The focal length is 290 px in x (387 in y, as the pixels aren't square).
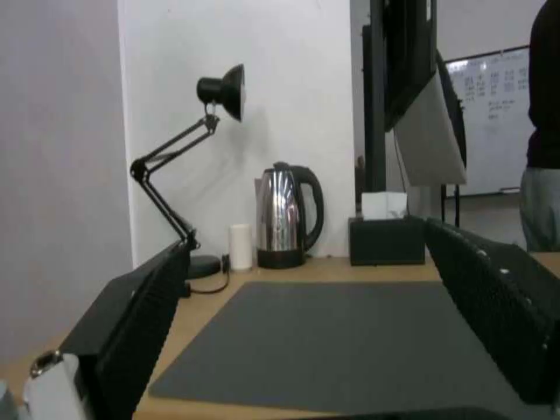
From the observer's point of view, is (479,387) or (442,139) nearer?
(479,387)

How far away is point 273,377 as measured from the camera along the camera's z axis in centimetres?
34.0

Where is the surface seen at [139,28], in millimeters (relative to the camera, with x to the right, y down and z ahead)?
(-527, -524, 1048)

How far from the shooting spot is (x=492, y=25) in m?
2.501

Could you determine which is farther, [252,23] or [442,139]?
[442,139]

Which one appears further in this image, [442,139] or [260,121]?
[442,139]

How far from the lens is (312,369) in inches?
13.74

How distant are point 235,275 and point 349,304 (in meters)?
0.371

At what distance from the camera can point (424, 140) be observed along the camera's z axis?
1.836 metres

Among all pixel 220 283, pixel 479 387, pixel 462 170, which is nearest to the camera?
pixel 479 387

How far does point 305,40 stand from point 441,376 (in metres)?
0.821

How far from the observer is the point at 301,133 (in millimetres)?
939

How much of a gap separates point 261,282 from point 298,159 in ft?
1.225

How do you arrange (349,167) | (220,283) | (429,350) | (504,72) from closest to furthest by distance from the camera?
1. (429,350)
2. (220,283)
3. (349,167)
4. (504,72)

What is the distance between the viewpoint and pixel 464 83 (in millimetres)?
2506

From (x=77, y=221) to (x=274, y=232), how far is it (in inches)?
26.77

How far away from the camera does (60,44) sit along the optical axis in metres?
0.905

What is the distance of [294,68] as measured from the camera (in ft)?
3.042

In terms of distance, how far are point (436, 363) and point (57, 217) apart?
1.073 m

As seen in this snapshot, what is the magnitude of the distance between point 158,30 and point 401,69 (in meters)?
0.864

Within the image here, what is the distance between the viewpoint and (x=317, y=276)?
73.8cm

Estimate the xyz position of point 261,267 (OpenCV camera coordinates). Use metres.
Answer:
(-0.057, 0.120, 0.854)

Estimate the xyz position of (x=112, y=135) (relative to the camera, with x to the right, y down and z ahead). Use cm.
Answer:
(-62.8, -22.3, 104.8)
